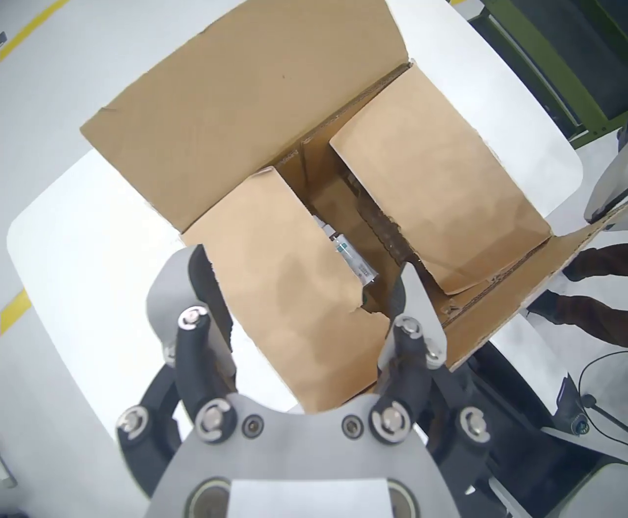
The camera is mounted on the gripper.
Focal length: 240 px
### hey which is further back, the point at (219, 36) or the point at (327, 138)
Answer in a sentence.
Of the two, the point at (219, 36) and the point at (327, 138), the farther is the point at (327, 138).

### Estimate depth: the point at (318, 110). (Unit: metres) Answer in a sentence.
Along the camera's viewing axis, the point at (318, 110) is 0.233 m out.

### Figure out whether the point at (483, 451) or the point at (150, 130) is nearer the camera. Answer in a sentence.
When the point at (150, 130) and the point at (483, 451) are compared by distance to the camera, the closer is the point at (483, 451).

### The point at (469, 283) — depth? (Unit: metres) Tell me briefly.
The depth of the point at (469, 283) is 0.248 m.

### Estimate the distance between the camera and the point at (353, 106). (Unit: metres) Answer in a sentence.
From where the picture was taken, the point at (353, 106) is about 0.245 m away.

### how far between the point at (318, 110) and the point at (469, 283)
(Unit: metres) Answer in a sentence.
As the crow flies, the point at (318, 110) to the point at (469, 283) is 0.241 m.

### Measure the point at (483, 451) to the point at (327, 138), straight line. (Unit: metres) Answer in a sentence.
The point at (483, 451) and the point at (327, 138) are 0.282 m apart.

